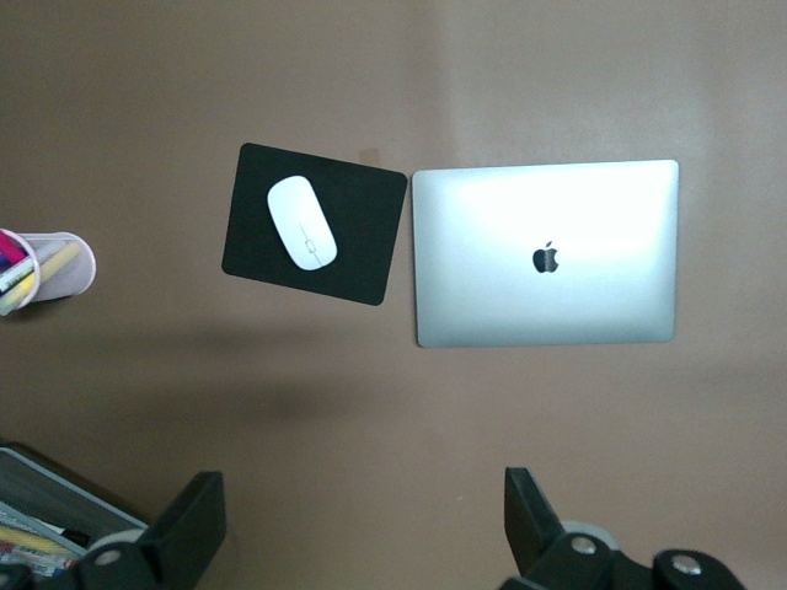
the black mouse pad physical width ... 0.205 metres
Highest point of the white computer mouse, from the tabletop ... 0.022 metres
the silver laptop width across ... 0.208 metres
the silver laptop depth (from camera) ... 0.555 metres
